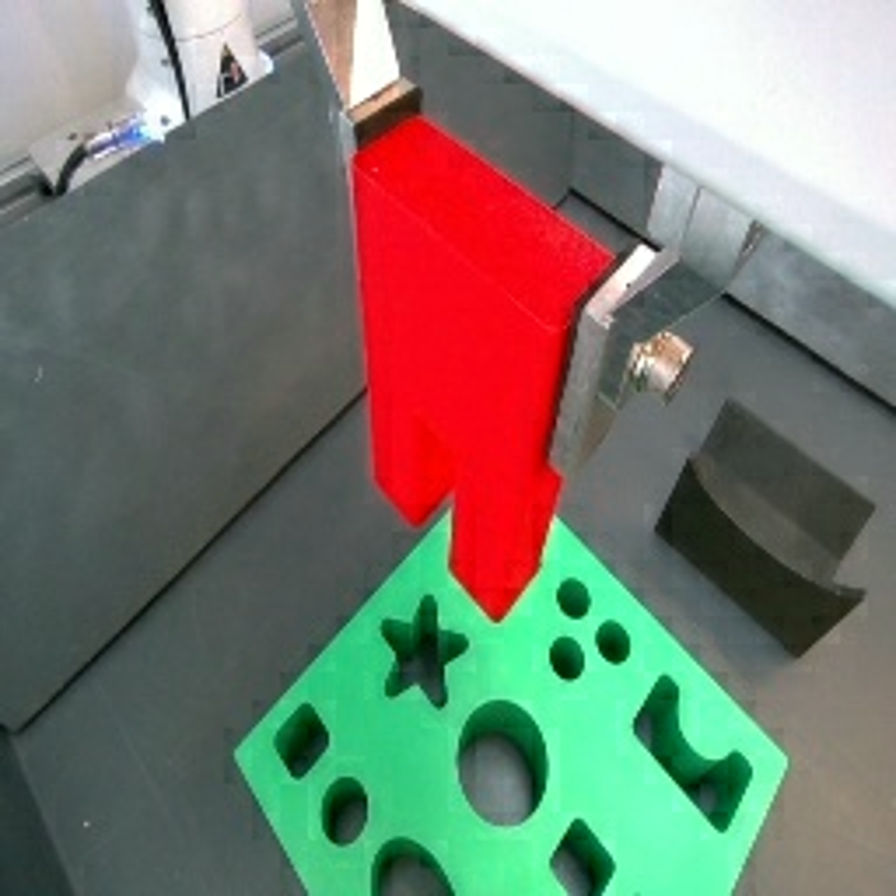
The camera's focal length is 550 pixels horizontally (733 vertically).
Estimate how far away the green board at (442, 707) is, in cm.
33.1
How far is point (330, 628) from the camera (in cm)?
40.1
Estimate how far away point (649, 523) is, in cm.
44.1
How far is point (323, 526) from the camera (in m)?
0.44
